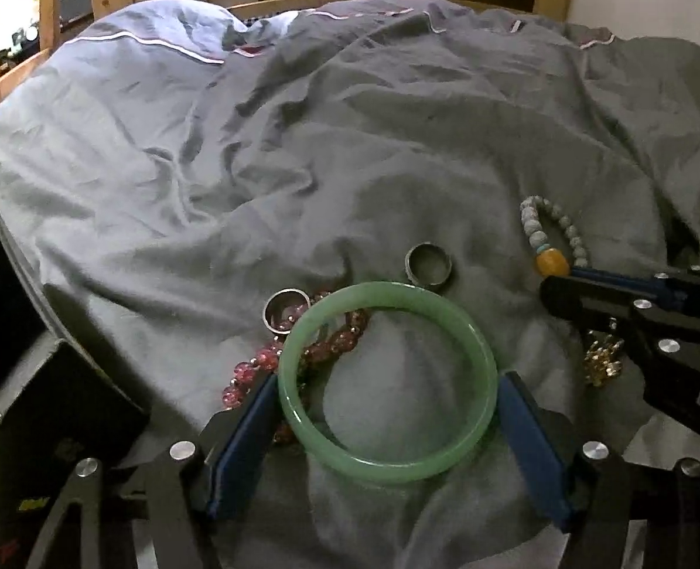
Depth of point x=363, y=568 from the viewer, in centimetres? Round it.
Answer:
9 cm
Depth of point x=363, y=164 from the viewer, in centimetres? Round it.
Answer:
19 cm
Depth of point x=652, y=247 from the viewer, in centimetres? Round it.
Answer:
14 cm
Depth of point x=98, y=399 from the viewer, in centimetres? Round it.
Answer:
9 cm
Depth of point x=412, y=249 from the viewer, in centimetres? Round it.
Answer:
15 cm
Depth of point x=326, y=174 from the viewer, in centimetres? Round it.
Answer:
20 cm
